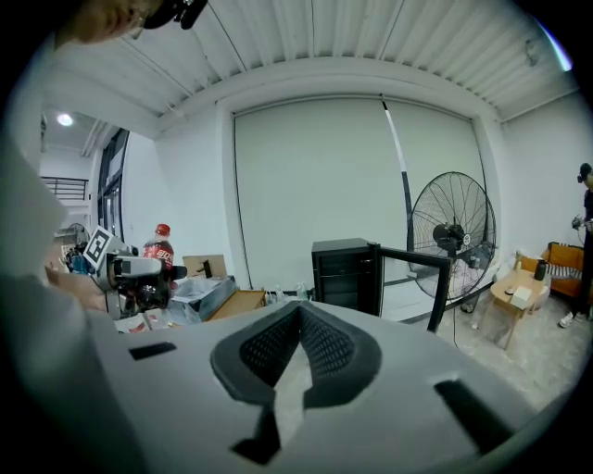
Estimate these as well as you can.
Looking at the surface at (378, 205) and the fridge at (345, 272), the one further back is the surface at (378, 205).
